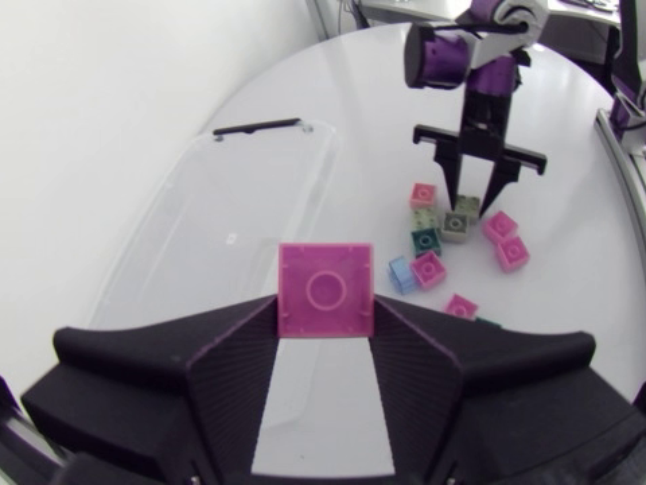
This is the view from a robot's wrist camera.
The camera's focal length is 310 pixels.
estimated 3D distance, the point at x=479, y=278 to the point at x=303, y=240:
225 mm.
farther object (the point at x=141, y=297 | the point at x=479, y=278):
The point at x=479, y=278.
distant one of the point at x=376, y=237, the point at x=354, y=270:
The point at x=376, y=237.
